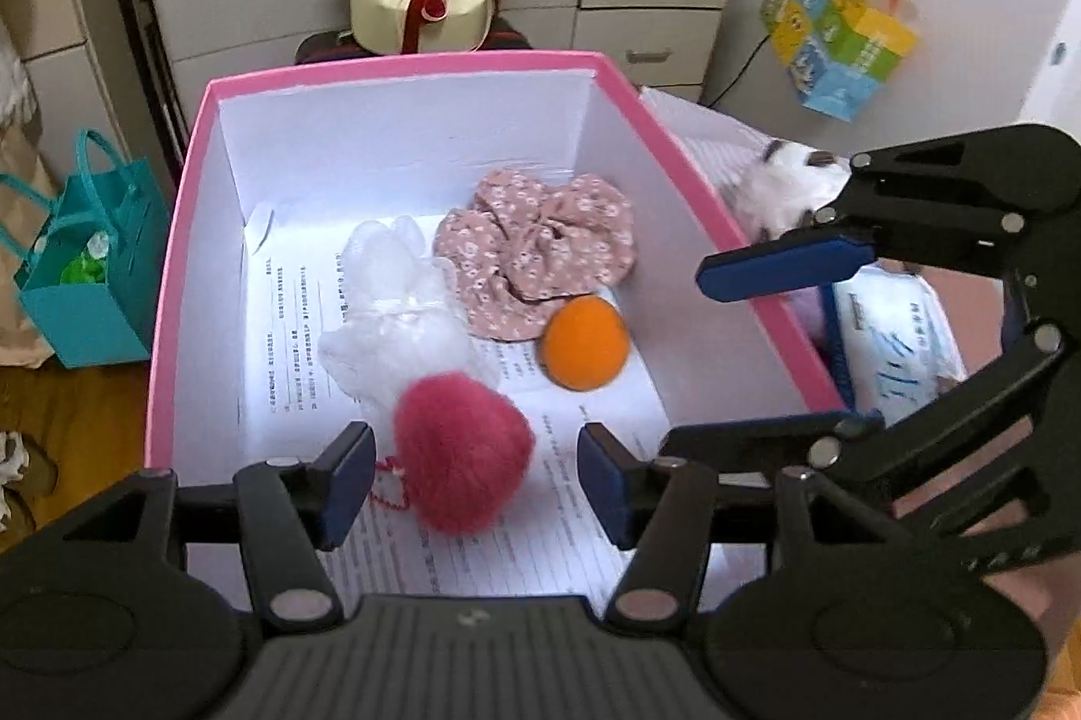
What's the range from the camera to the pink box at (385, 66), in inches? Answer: The depth is 10.4 in.
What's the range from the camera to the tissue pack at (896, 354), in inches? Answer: The depth is 10.3 in.
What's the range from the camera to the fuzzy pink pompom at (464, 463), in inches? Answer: The depth is 8.2 in.
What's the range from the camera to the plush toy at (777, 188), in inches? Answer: The depth is 11.9 in.
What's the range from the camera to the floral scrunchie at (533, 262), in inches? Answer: The depth is 11.0 in.
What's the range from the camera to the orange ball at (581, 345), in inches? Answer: The depth is 10.2 in.
